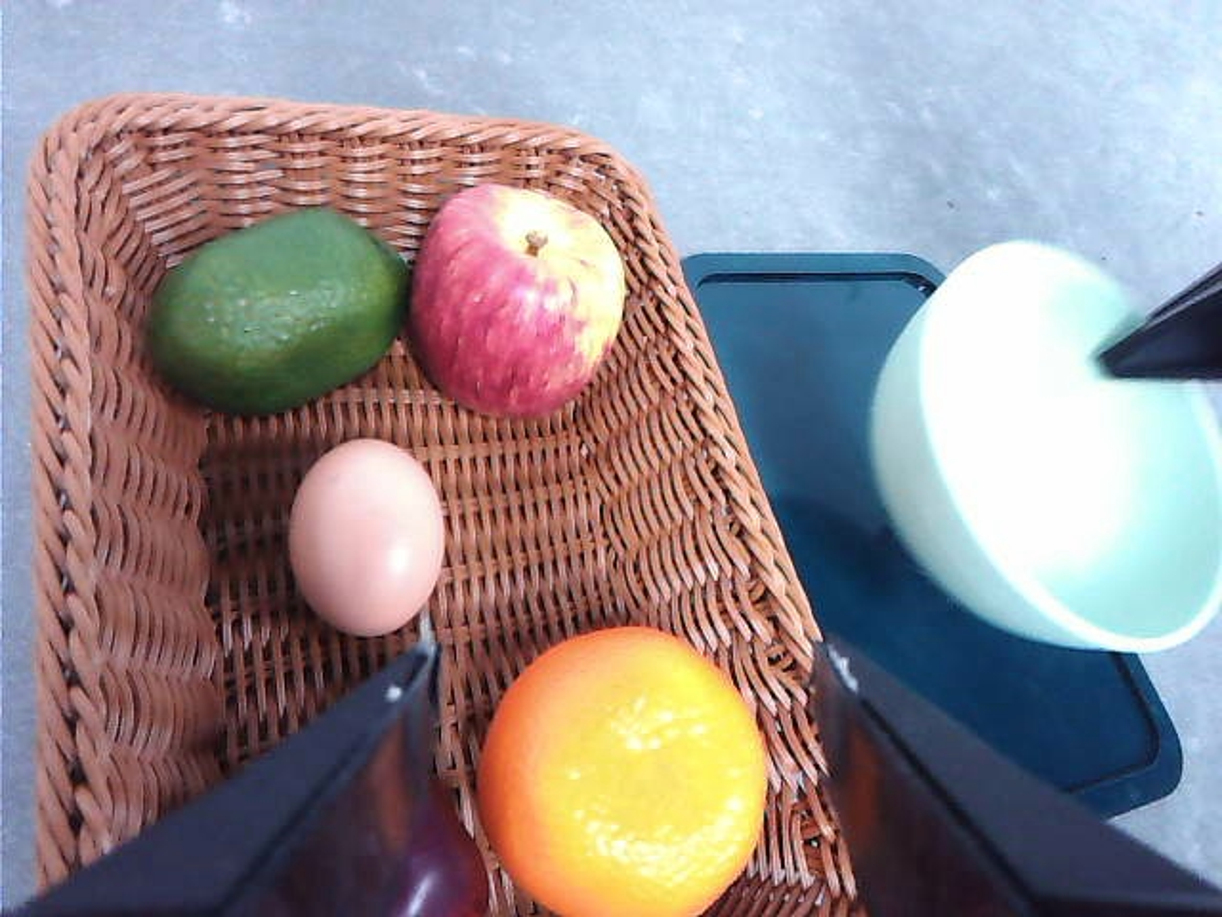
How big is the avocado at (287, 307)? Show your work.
Physical span ≈ 8.1 cm
Edges: (157, 366), (400, 258)
Span in pixels = √((400 − 157)² + (366 − 258)²) = 266 px
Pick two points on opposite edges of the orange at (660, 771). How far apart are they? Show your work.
Physical span ≈ 7.5 cm
Edges: (480, 771), (764, 771)
Span in pixels = 764 − 480 = 284 px
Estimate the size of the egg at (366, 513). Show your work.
Physical span ≈ 5.7 cm
Edges: (366, 440), (366, 635)
Span in pixels = 635 − 440 = 195 px
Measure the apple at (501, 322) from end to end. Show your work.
Physical span ≈ 7.6 cm
Edges: (462, 401), (562, 201)
Span in pixels = √((562 − 462)² + (401 − 201)²) = 224 px
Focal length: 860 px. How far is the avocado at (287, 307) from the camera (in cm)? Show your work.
Distance = focal length × physical span / span in pixels = 860 × 8.1 / 266 = 26.2 cm
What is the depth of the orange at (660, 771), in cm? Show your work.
Distance = focal length × physical span / span in pixels = 860 × 7.5 / 284 = 22.7 cm
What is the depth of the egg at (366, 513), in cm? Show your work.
Distance = focal length × physical span / span in pixels = 860 × 5.7 / 195 = 25.1 cm
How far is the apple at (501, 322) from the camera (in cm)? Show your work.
Distance = focal length × physical span / span in pixels = 860 × 7.6 / 224 = 29.2 cm
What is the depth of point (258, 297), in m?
0.253
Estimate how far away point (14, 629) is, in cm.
24.7
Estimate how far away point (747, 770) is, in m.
0.230
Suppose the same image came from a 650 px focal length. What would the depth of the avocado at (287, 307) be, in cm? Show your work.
Distance = focal length × physical span / span in pixels = 650 × 8.1 / 266 = 19.8 cm
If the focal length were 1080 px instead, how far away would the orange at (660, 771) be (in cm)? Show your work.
Distance = focal length × physical span / span in pixels = 1080 × 7.5 / 284 = 28.5 cm
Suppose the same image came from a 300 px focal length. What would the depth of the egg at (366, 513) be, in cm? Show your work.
Distance = focal length × physical span / span in pixels = 300 × 5.7 / 195 = 8.8 cm
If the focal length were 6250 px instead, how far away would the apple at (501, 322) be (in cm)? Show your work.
Distance = focal length × physical span / span in pixels = 6250 × 7.6 / 224 = 212.1 cm
